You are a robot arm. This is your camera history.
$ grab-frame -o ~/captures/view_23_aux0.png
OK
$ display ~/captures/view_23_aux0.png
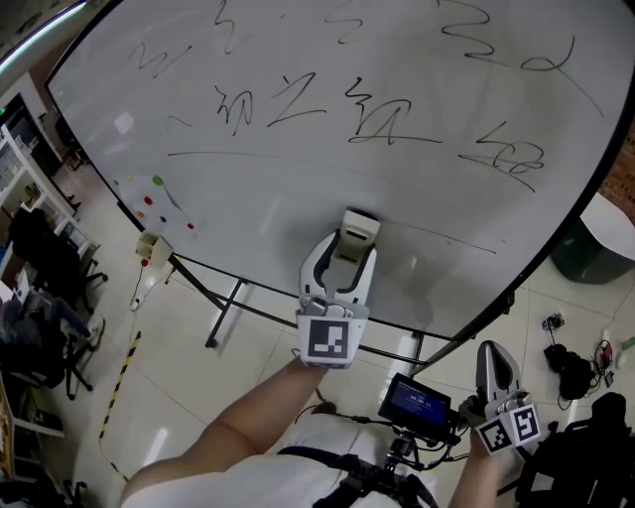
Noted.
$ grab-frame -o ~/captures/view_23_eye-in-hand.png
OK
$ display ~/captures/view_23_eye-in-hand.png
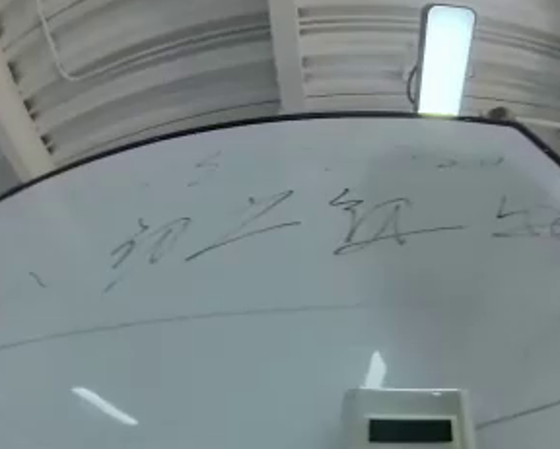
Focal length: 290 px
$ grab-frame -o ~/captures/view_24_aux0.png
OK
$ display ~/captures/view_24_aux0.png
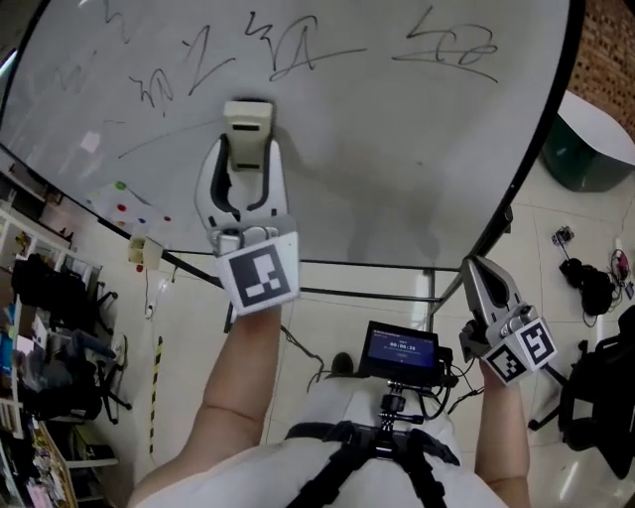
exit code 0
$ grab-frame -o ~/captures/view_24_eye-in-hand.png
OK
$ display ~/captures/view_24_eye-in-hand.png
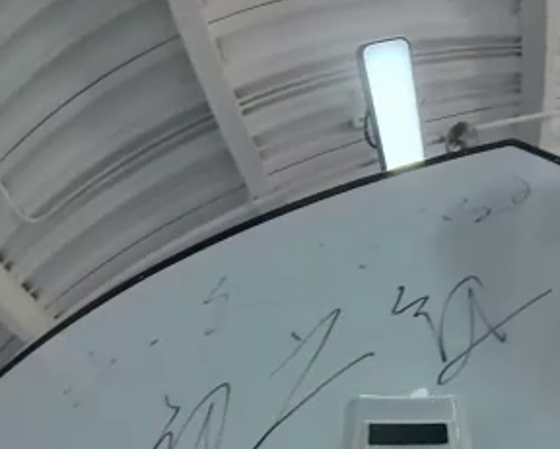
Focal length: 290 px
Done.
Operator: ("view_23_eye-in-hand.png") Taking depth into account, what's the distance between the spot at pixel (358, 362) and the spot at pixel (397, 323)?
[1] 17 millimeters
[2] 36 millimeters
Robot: 2
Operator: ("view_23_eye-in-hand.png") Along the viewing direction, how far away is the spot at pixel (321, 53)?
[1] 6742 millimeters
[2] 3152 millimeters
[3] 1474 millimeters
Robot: 3
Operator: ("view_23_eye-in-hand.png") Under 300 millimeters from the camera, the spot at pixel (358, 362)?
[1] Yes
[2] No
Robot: 1
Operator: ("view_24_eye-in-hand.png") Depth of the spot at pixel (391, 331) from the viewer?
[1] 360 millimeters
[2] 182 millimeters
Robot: 2
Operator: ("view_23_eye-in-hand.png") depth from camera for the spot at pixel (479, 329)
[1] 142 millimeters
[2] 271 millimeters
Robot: 1
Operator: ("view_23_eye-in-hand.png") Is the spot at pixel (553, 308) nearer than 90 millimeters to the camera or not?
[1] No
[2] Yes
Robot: 1
